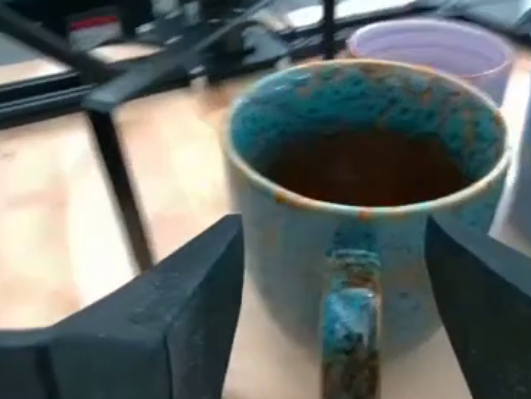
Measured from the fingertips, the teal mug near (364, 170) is 10.9 cm away.
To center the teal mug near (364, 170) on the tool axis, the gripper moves 2.1 cm to the right and 2.9 cm down.
